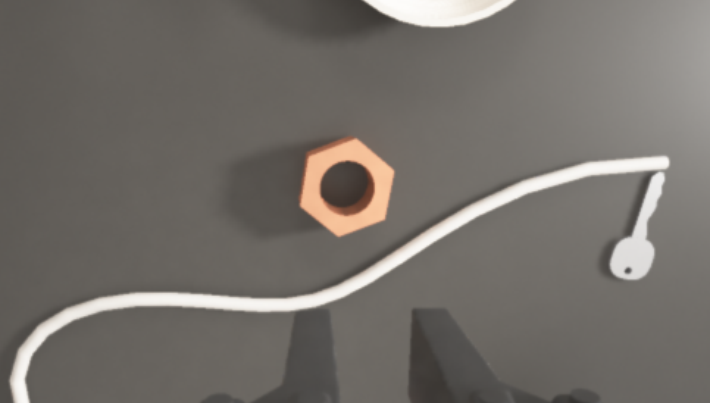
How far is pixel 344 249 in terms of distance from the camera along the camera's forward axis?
11.08 inches

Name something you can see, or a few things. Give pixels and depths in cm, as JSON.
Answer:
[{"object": "nut", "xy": [365, 206], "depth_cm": 26.1}, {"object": "key", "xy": [635, 243], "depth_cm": 29.7}]

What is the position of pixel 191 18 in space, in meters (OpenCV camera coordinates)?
(-0.073, -0.081, 0.254)

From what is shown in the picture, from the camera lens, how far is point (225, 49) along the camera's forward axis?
25.8 centimetres

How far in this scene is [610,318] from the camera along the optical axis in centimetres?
30.7

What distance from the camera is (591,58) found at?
28.1 centimetres

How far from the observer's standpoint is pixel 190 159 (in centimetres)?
26.4

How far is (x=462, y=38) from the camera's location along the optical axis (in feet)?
0.889

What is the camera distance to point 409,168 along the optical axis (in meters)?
0.279

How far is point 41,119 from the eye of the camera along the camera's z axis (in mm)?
253

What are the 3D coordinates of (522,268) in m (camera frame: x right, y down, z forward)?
(0.084, 0.034, 0.295)
